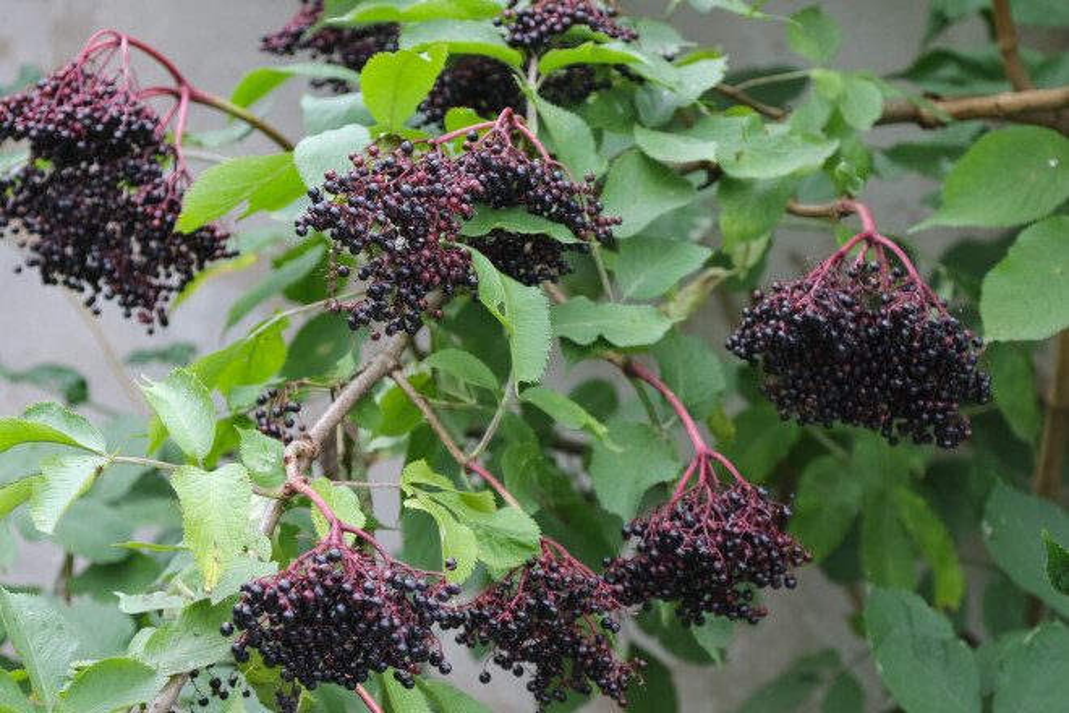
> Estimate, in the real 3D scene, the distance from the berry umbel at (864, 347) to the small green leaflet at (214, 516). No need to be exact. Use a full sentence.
The 3D distance between the berry umbel at (864, 347) and the small green leaflet at (214, 516) comes to 40 cm.
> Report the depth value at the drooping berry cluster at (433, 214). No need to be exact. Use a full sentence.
From where the picture was taken, the drooping berry cluster at (433, 214) is about 95 cm away.
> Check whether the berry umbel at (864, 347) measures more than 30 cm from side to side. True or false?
False
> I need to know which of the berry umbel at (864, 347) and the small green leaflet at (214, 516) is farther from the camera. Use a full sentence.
Of the berry umbel at (864, 347) and the small green leaflet at (214, 516), the camera is farther from the berry umbel.
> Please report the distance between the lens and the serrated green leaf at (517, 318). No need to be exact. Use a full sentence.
From the viewpoint of this photo, the serrated green leaf at (517, 318) is 99 cm away.
